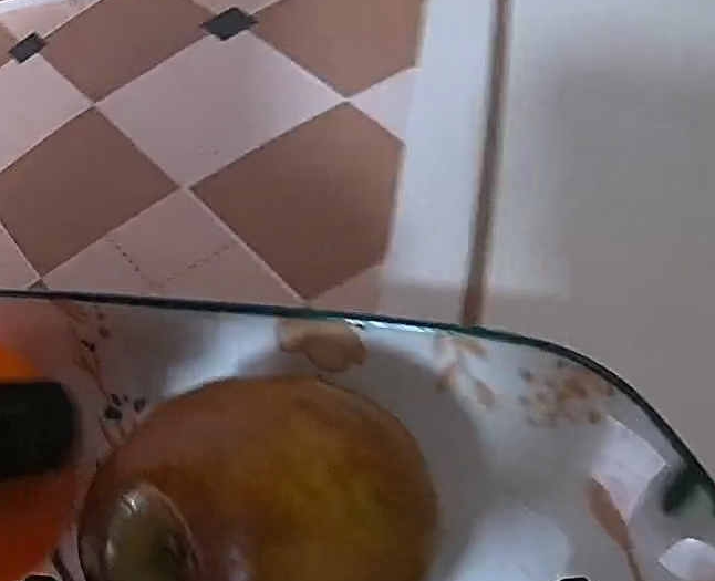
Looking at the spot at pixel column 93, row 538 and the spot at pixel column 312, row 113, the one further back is the spot at pixel column 312, row 113.
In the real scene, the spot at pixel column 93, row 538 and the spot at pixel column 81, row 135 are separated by 0.144 meters, point to point.
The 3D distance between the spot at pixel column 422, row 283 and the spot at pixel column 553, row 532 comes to 0.067 meters.
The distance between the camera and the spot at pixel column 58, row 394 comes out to 0.127 meters.
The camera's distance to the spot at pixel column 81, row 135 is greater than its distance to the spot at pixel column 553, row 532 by 0.071 meters.
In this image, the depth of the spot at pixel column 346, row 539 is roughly 0.094 meters.
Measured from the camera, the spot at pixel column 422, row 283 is 0.166 meters away.
